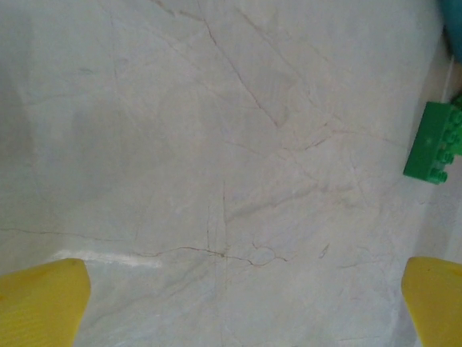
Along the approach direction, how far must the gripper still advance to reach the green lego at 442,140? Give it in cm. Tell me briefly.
Something like 15.7 cm.

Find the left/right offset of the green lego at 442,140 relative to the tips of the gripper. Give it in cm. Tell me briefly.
That's 15.7 cm right.

